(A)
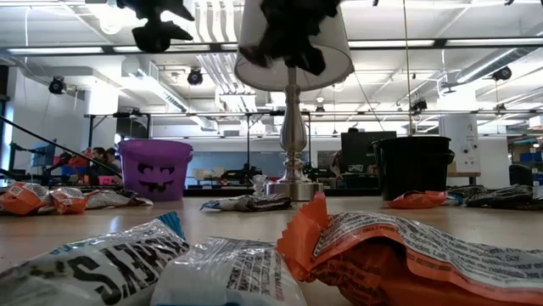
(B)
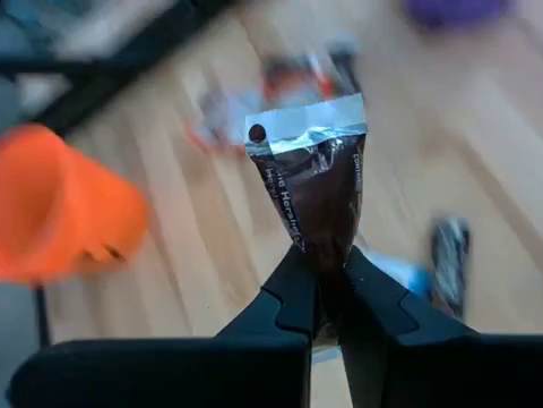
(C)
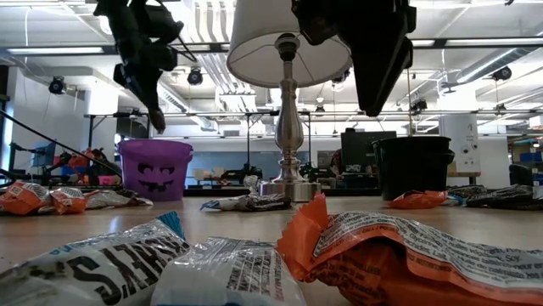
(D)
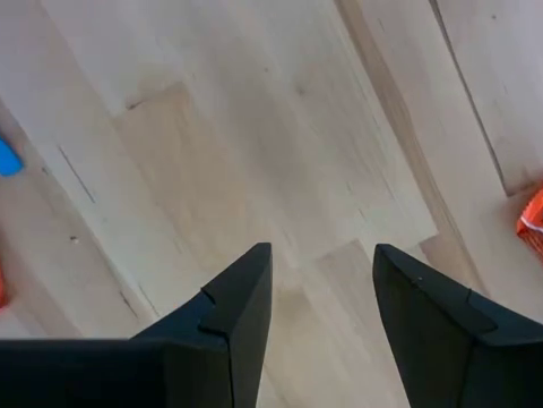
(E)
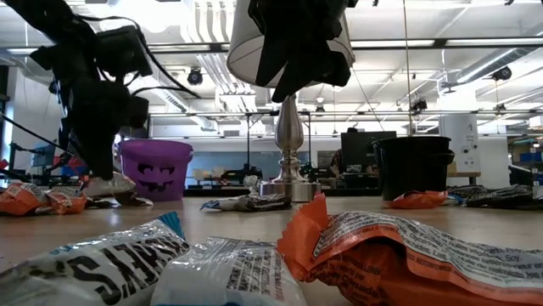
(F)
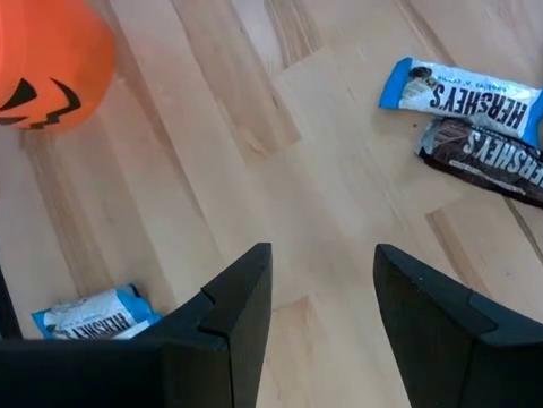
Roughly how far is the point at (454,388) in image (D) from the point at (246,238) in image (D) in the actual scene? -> 15.9 cm
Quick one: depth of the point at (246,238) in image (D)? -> 21.5 cm
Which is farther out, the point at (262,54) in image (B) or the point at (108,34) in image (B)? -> the point at (108,34) in image (B)
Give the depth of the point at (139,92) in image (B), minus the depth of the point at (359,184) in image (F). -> 26.9 cm
